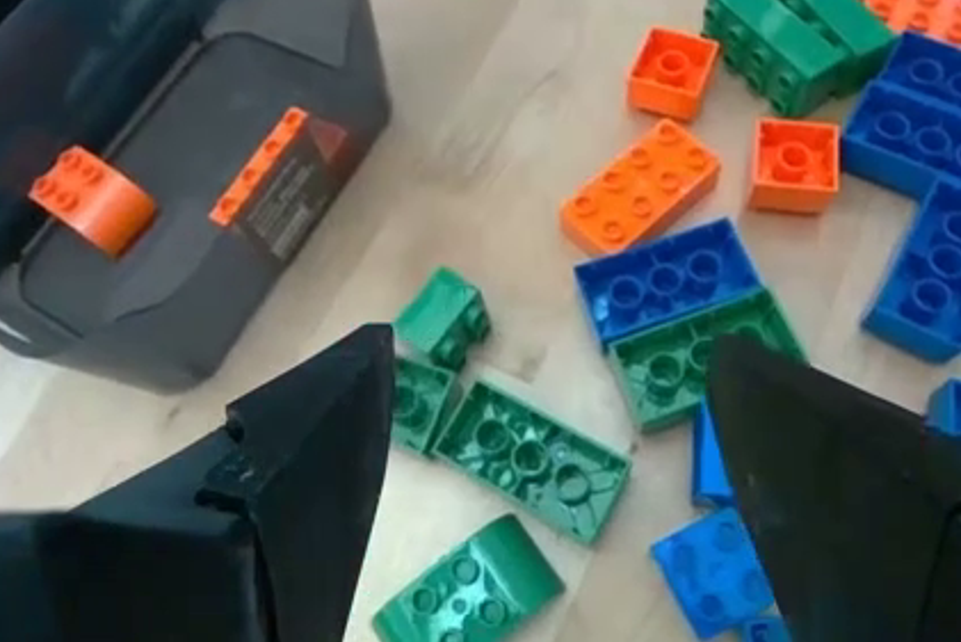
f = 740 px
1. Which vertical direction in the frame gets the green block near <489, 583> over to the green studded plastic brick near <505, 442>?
up
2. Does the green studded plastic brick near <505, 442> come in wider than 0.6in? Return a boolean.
true
